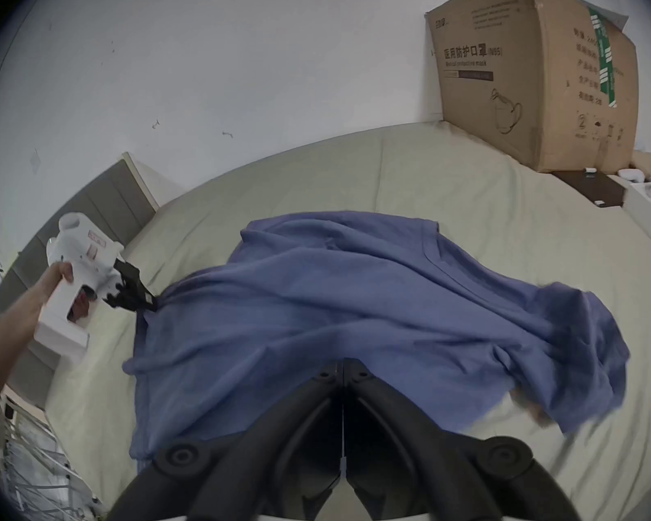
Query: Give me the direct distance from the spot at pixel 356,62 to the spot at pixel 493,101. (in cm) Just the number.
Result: 53.6
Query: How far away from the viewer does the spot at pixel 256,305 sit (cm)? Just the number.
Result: 26.3
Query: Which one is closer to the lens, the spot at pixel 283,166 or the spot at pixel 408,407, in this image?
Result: spot at pixel 408,407
